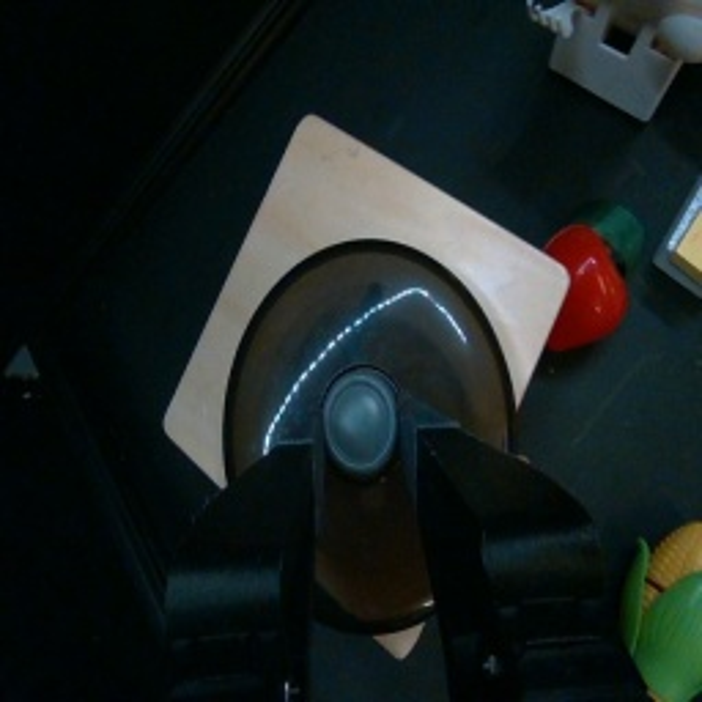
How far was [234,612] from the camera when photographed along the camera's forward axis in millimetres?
69

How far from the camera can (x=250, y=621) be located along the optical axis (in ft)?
0.228

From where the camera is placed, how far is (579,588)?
71mm

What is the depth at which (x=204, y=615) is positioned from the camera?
69 millimetres

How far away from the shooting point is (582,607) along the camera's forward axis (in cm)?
7.1

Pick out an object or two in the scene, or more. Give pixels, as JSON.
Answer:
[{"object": "pot lid", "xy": [371, 415]}, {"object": "wooden board", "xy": [330, 234]}]

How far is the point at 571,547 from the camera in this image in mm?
72

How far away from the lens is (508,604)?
7.1cm
